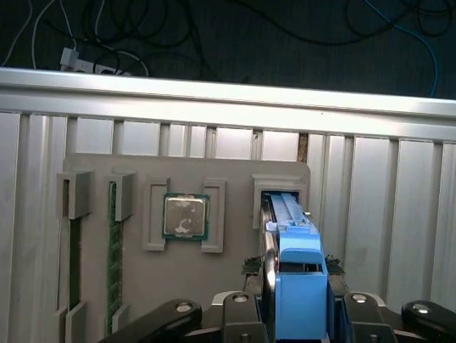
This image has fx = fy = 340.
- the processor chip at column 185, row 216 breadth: 3.6 centimetres
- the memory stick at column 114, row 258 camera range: 26.1 centimetres
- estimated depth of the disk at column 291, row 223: 16.1 centimetres
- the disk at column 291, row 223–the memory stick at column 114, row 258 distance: 17.2 centimetres
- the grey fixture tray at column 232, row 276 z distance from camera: 28.0 centimetres
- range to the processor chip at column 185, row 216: 26.7 centimetres
